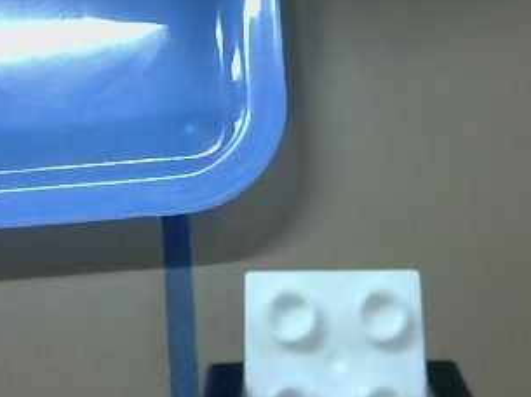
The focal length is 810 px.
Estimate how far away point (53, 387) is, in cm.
28.6
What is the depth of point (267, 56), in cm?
27.8
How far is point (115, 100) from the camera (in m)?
0.310
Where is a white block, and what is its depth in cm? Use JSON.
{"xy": [335, 356], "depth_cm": 14.2}
